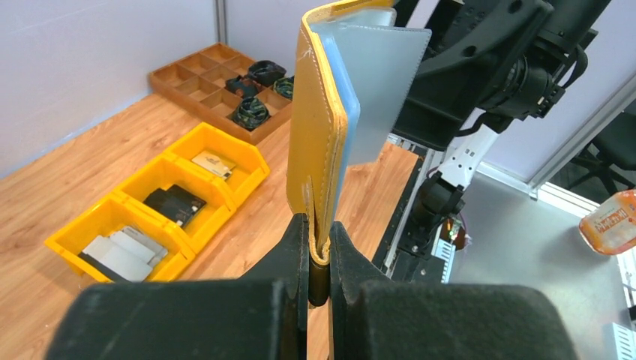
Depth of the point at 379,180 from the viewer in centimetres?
~79.9cm.
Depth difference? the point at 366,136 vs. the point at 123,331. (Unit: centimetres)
~15.1cm.
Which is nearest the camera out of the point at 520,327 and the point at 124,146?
The point at 520,327.
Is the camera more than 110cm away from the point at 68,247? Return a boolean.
False
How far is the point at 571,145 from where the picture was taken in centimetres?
~77.2cm.
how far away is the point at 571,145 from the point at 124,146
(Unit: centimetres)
~104.7cm.
